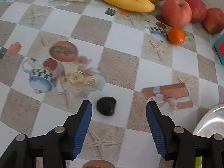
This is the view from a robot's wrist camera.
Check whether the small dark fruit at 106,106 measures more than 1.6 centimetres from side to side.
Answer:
Yes
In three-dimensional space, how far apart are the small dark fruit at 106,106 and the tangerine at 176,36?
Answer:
That's roughly 18.6 centimetres.
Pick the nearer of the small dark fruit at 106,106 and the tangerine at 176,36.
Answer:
The small dark fruit, I think.
